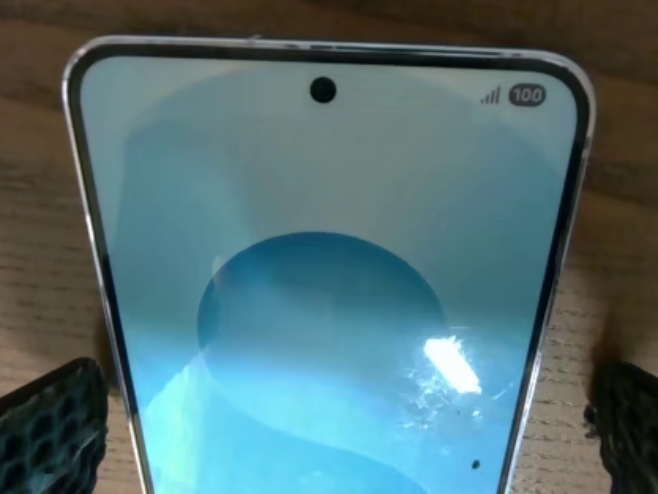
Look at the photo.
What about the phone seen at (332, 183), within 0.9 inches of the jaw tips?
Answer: No
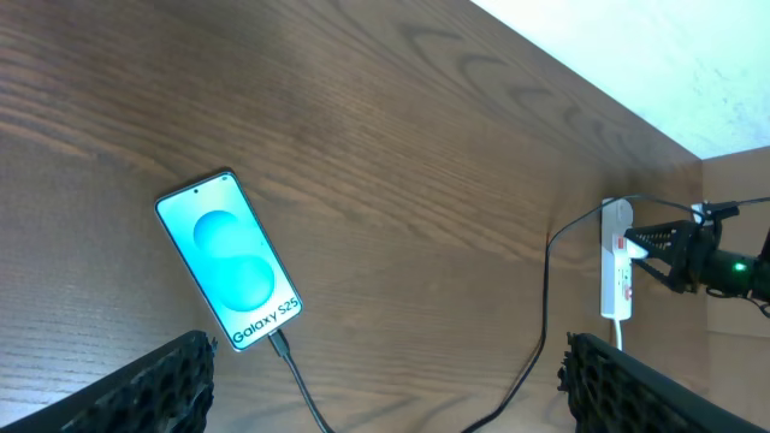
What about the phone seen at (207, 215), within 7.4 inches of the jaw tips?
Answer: No
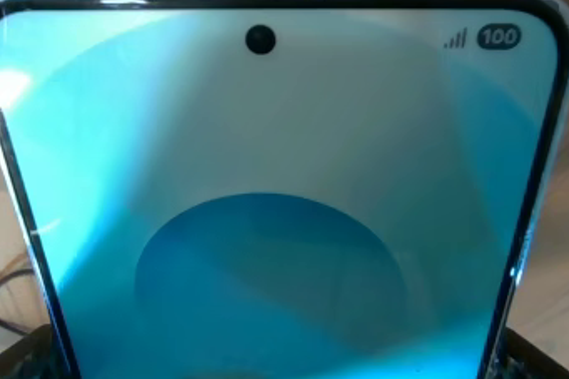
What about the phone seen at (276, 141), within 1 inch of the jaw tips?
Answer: No
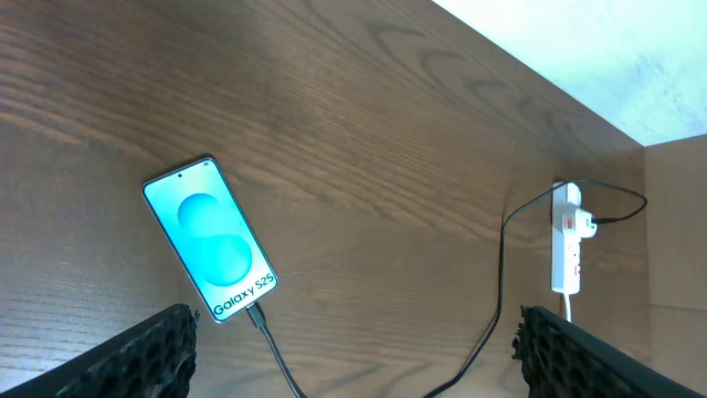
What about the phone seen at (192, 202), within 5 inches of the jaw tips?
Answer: No
